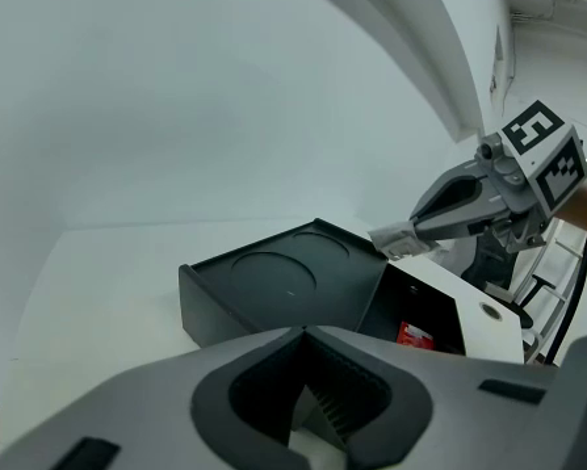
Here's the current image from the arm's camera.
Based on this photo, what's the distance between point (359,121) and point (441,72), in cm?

Just about 61.1 cm.

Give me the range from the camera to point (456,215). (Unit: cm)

Depth: 16.4 cm.

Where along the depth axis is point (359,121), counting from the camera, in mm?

Maybe 513 mm.

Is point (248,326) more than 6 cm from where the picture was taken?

Yes

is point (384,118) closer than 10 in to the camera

No

